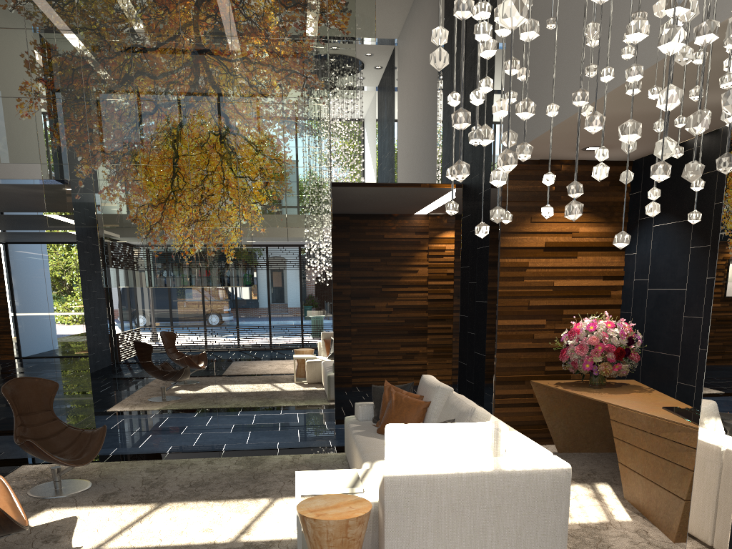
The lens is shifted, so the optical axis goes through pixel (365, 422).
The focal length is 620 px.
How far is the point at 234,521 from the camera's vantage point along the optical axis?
4390mm

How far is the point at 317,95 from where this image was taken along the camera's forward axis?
5.90m

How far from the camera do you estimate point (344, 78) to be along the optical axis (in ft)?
22.1

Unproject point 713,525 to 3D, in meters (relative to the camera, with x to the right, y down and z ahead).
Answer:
(1.69, 0.50, 3.00)

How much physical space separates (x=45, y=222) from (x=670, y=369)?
1024 centimetres

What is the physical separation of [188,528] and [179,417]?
3.29 m

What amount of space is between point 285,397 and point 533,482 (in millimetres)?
4543

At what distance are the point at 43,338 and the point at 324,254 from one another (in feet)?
37.4

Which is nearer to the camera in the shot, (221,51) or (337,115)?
(221,51)

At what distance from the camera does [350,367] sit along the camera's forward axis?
34.0 feet

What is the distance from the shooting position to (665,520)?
162 inches

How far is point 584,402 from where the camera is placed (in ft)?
19.7

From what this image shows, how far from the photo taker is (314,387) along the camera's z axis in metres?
7.41

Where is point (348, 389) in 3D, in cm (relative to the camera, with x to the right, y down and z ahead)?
(-29, -54, 1015)

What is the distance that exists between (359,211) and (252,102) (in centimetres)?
382

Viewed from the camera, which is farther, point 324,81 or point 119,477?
point 324,81

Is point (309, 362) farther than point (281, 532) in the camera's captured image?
Yes

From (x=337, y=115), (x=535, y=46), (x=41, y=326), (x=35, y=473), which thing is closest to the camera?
(x=535, y=46)

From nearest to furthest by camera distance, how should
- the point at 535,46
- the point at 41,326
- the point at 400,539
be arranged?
the point at 400,539 < the point at 535,46 < the point at 41,326

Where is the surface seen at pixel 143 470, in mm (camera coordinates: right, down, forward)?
(-2053, 437, 5684)

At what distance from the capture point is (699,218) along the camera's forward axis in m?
1.78

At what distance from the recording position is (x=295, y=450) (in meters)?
6.35

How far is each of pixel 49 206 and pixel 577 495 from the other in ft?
17.8
